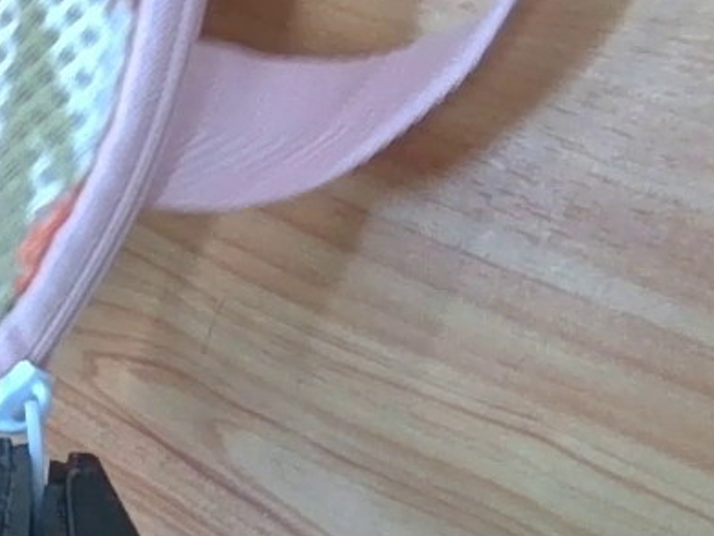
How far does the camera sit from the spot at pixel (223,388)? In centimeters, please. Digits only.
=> 17.8
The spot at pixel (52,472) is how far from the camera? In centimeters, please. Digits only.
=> 12.5
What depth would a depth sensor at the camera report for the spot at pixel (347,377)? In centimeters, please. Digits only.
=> 16.9
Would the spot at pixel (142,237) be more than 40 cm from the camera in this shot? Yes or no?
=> no
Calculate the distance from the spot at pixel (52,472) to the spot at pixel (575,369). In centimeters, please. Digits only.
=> 6.7
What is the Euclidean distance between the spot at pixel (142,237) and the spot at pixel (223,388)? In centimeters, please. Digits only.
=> 2.6
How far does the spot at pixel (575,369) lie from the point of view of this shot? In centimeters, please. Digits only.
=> 15.6
